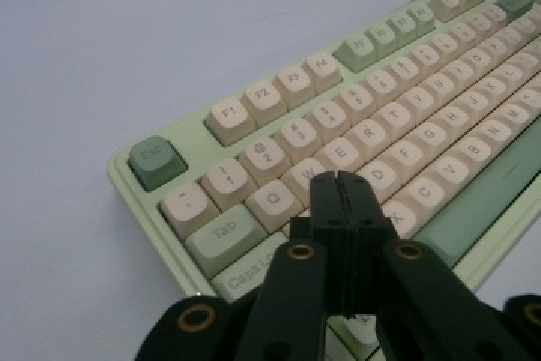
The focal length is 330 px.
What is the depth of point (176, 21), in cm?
24.8
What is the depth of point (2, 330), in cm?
12.8
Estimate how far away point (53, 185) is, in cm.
16.5
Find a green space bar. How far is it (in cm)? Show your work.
Pixel: (453, 229)
Endpoints: (484, 168), (512, 197)
Span in pixels = √((512 - 484)² + (197 - 168)²) = 40 px
Actual span ≈ 1.7 cm
Depth = focal length × actual span / span in pixels = 330 × 1.7 / 40 = 14.0 cm
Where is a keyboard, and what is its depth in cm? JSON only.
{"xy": [456, 104], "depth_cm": 17.5}
